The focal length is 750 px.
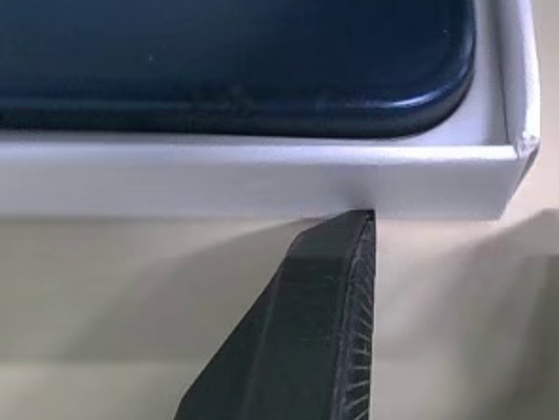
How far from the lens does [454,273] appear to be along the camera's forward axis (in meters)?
0.098

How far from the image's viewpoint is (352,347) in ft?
0.229

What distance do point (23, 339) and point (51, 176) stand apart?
0.022m

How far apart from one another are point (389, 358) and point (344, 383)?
31 millimetres

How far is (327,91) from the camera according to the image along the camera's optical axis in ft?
0.290

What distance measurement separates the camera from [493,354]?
0.094m

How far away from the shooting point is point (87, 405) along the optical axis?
0.095m

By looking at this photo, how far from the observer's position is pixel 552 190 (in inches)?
4.01

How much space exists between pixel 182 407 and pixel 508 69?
0.058 m

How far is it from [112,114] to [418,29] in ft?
0.126

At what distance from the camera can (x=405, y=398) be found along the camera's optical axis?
9.2 centimetres

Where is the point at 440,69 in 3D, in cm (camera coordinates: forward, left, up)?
(9.0, -2.0, 1.8)

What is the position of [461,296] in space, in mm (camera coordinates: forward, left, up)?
(97, -24, -11)

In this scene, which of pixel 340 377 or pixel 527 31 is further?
pixel 527 31

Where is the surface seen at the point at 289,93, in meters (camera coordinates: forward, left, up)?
(0.088, -0.001, 0.014)

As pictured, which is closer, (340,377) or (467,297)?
(340,377)

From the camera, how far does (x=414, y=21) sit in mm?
93

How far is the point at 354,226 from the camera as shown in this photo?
90mm

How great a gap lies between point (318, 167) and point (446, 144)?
0.017 meters
